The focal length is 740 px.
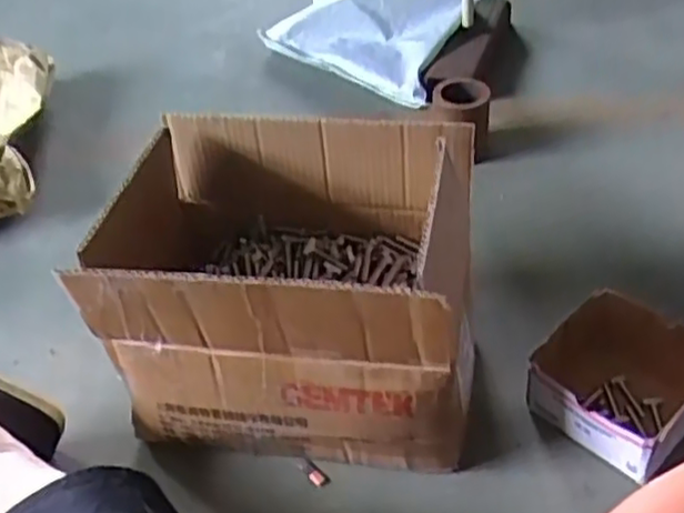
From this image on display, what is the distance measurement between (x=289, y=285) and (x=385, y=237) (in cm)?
27.1

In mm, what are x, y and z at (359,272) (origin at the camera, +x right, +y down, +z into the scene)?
(19, 18, 818)

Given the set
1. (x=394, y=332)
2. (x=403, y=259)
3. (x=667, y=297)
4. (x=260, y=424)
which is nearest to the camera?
(x=394, y=332)

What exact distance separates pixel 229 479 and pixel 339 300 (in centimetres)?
28.5

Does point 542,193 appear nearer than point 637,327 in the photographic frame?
No

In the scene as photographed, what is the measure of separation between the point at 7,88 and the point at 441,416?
95.3 centimetres

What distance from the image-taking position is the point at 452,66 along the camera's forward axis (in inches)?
49.31

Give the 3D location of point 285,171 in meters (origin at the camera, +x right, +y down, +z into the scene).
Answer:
(-0.061, -0.092, 0.816)

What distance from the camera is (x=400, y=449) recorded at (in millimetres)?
730

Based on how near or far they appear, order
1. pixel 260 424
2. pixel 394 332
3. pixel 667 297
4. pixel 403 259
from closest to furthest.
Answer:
pixel 394 332 → pixel 260 424 → pixel 403 259 → pixel 667 297

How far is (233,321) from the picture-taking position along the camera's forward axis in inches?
25.32

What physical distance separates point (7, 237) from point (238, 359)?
588 mm

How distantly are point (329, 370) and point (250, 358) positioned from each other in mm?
73

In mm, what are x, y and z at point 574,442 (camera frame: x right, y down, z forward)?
(243, 194, 764)

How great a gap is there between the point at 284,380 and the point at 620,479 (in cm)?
34.6

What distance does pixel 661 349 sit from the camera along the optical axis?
30.63 inches

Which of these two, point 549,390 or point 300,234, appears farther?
point 300,234

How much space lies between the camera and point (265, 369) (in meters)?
0.686

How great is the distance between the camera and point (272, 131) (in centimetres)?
76.9

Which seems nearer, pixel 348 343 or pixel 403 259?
pixel 348 343

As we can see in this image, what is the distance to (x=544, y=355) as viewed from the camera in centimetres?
75.9

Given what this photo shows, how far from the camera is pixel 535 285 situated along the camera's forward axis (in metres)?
0.958

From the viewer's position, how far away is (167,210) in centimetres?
86.0
